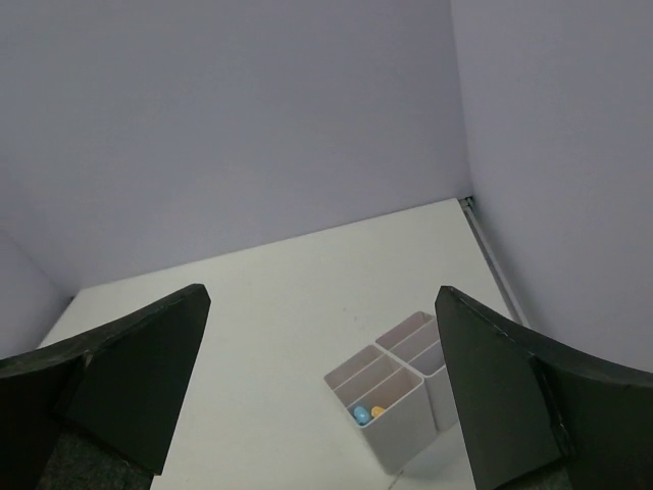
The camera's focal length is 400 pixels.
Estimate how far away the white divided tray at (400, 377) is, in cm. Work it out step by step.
Real size ≈ 14.4 cm
Edge pixels: (375, 346), (436, 433)
Apparent size = √((436 − 375)² + (433 − 346)²) = 106 px
Depth = focal length × real size ÷ apparent size = 400 × 14.4 ÷ 106 = 54.3 cm
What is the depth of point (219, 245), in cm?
107.1
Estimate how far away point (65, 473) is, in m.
0.075
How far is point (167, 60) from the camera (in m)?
0.801
